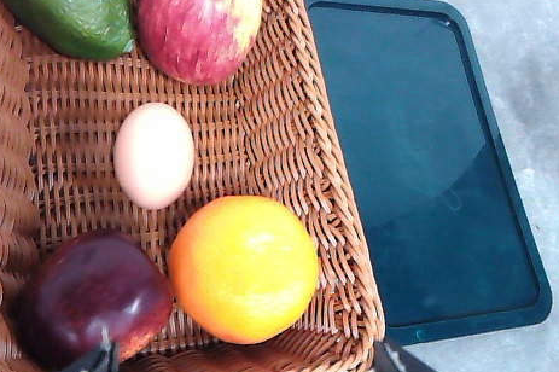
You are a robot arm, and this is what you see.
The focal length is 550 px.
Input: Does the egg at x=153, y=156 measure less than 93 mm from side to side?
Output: Yes
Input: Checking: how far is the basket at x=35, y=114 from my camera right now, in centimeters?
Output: Around 31.2 cm
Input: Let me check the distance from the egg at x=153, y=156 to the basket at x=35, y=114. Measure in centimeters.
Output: Around 8.0 cm
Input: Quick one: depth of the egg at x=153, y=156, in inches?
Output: Around 11.4 in
